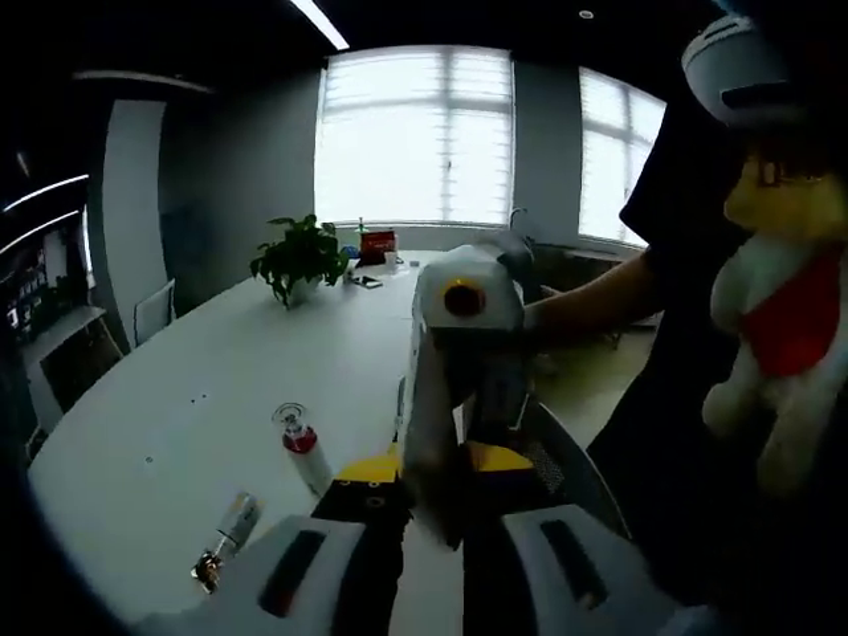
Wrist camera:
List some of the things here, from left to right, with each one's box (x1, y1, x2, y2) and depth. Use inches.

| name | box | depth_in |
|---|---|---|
| green potted plant | [250, 215, 348, 307] | 36.7 |
| red box | [360, 231, 396, 265] | 65.5 |

